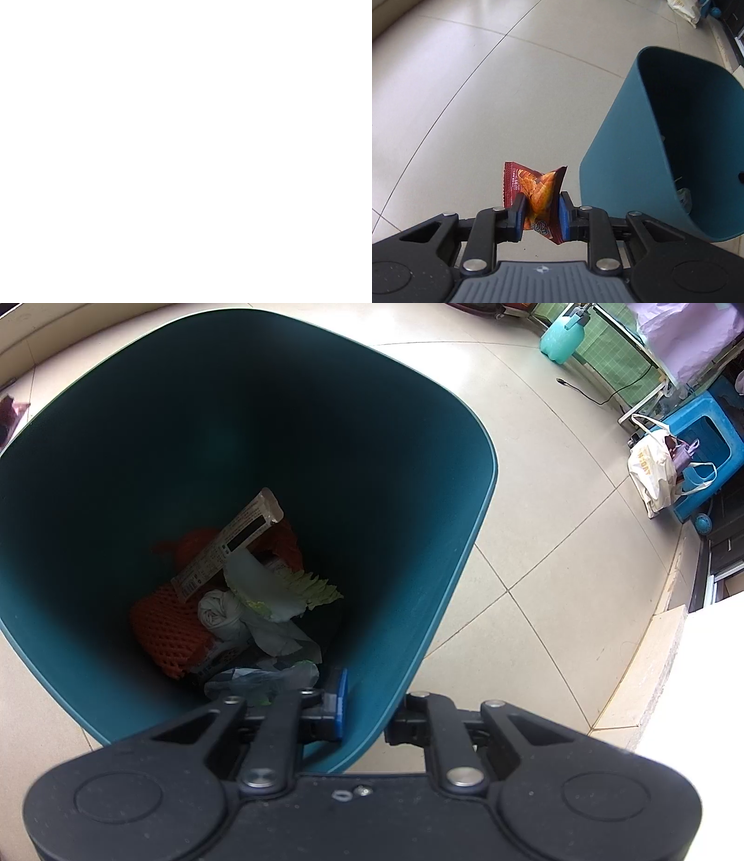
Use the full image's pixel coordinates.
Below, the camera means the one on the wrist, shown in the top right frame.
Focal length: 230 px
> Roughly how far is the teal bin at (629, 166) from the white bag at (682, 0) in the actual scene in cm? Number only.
119.8
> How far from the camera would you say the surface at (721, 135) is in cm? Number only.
31.1
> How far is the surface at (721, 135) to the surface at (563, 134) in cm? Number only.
33.2
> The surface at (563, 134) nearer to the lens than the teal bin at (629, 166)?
Nope
